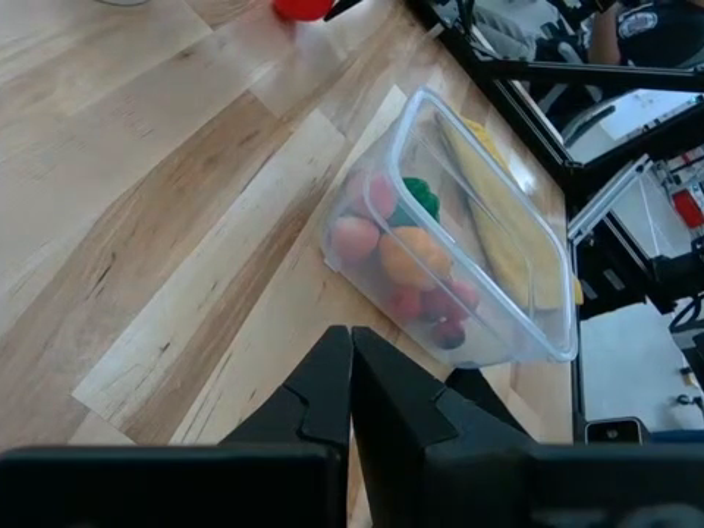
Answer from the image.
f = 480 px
> what is distance of the surface at (319,123) to the camera
(A) 37 cm
(B) 17 cm
(C) 55 cm
(D) 25 cm
A
> What's the distance to the surface at (550,486) from the camera position?
(A) 6 cm
(B) 9 cm
(C) 14 cm
(D) 4 cm
D
> If I'm looking through this camera, how far away is the surface at (145,411)?
(A) 39 cm
(B) 27 cm
(C) 19 cm
(D) 55 cm
C
> Does the camera see the surface at (223,286) from a shorter distance than the surface at (518,239)?
(A) Yes
(B) No
A
> I want to know how far the surface at (339,87) is from the camera.
(A) 41 cm
(B) 27 cm
A
> Camera-to-surface at (74,79) range?
(A) 23 cm
(B) 74 cm
(C) 13 cm
(D) 41 cm
A
> Compute the norm of the vector from the surface at (74,79) to the surface at (223,286).
(A) 4 cm
(B) 7 cm
(C) 13 cm
(D) 2 cm
C
